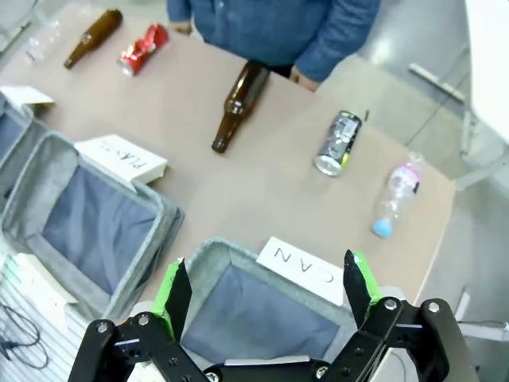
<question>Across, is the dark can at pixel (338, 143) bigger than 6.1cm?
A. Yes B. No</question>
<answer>B</answer>
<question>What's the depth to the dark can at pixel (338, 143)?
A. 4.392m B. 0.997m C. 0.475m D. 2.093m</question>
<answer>C</answer>
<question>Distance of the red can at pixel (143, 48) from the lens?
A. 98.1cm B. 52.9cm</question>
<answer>B</answer>
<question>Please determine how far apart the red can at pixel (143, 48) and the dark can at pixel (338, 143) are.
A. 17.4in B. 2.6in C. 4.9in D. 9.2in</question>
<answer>A</answer>
